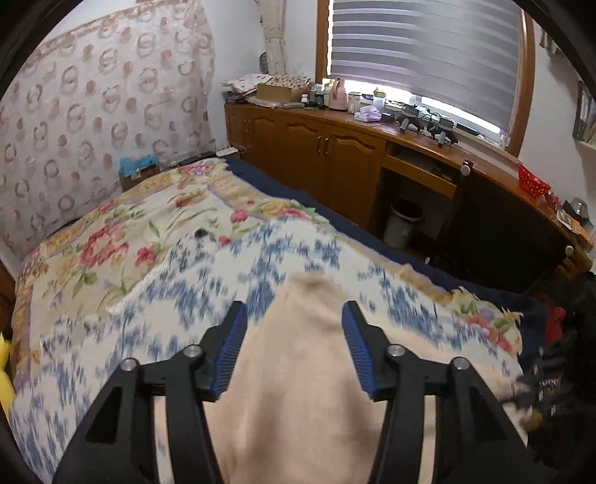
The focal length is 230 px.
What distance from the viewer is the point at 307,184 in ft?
5.098

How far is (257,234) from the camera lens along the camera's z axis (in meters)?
0.336

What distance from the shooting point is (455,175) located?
2.831ft

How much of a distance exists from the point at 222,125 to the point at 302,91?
84.9cm

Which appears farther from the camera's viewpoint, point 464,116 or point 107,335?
point 464,116

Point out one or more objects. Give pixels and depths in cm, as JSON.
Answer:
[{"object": "wooden cabinet", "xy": [335, 149], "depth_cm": 123.4}, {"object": "bin", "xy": [404, 223], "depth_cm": 134.0}, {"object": "garment", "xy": [298, 372], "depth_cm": 17.5}]

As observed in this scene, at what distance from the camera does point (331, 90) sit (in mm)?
1265

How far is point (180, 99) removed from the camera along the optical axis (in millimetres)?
1373

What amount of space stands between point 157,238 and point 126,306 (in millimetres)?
590

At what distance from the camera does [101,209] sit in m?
0.864

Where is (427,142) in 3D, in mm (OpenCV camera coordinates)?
(678, -543, 945)

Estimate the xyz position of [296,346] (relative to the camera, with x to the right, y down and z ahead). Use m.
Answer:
(0.001, 0.090, 0.195)

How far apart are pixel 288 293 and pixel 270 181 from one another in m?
0.888

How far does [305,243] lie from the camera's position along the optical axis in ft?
1.075

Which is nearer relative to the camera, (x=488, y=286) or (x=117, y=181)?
(x=488, y=286)

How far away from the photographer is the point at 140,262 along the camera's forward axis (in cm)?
63.9

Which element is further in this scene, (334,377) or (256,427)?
(334,377)

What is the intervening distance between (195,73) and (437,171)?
1.867 metres
